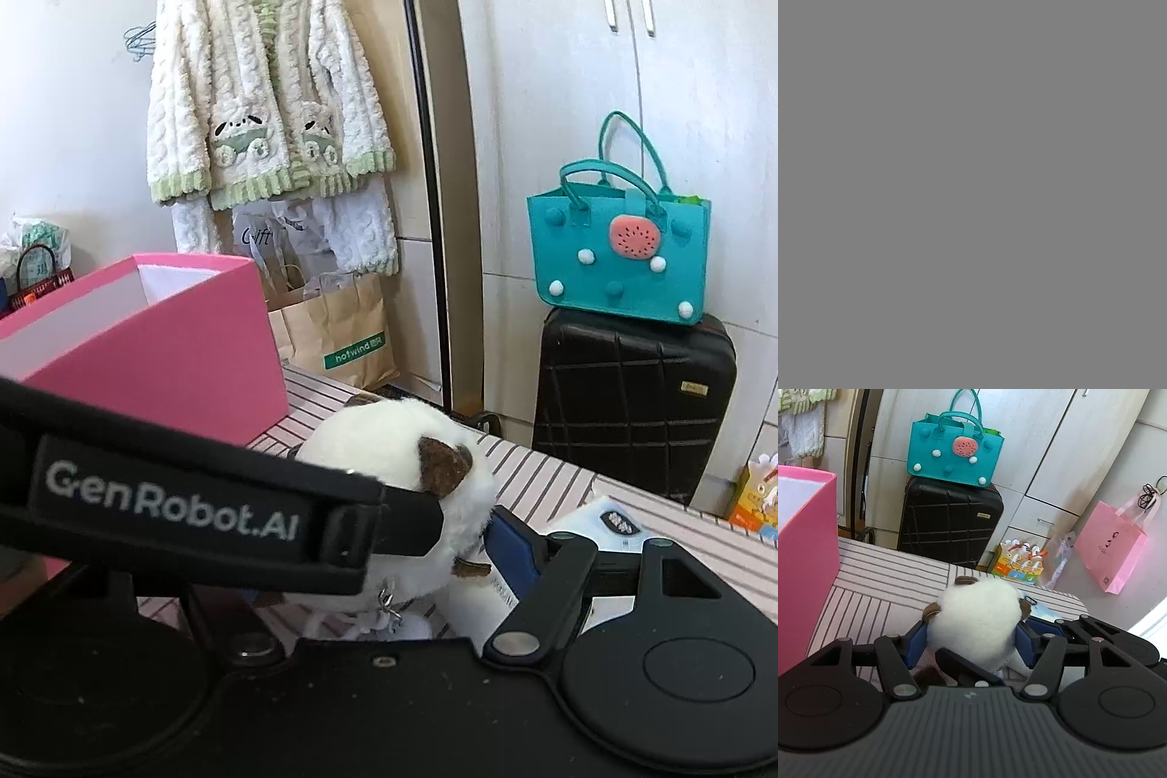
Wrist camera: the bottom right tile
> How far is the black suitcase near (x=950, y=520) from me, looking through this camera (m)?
Approximately 0.764 m
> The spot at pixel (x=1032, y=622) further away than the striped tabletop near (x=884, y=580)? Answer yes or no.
No
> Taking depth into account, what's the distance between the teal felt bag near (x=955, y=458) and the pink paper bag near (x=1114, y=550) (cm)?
Approximately 64.4 cm
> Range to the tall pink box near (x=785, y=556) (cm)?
Approximately 9.5 cm
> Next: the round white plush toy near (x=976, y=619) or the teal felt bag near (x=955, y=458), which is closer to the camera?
The round white plush toy
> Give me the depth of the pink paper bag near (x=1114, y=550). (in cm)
Approximately 69.2 cm
